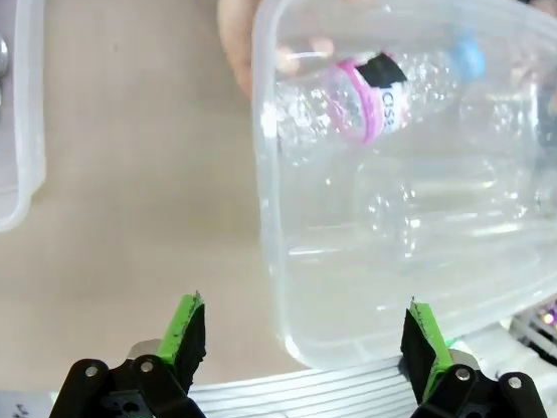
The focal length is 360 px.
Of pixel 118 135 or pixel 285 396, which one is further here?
pixel 285 396

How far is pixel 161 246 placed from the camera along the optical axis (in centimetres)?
39.4

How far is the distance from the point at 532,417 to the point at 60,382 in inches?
21.32

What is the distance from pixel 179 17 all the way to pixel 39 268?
326 millimetres

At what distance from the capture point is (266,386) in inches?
60.71

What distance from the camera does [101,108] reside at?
1.120 ft

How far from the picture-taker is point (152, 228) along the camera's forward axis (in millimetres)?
386

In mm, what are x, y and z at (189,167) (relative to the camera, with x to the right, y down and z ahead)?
(-95, -45, 379)

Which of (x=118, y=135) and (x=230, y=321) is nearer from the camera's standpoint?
(x=118, y=135)

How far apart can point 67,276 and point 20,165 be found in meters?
0.177

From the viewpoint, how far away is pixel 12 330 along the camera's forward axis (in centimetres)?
37.5

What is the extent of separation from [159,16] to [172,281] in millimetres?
295

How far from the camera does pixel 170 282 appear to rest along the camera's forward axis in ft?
1.337

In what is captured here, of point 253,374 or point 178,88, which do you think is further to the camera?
point 253,374

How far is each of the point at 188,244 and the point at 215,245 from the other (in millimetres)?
31

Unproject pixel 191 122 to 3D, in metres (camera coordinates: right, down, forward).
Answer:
(-0.091, -0.091, 0.367)

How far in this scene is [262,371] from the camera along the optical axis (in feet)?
1.545

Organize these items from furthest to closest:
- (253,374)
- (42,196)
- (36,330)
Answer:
(253,374) > (36,330) > (42,196)

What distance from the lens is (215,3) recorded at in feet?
1.112

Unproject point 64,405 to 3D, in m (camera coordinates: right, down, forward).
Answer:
(-0.057, 0.051, 0.075)

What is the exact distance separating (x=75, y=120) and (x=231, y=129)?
0.170 metres

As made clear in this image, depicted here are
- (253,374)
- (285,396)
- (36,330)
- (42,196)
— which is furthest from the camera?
(285,396)

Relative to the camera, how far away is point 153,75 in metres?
0.345
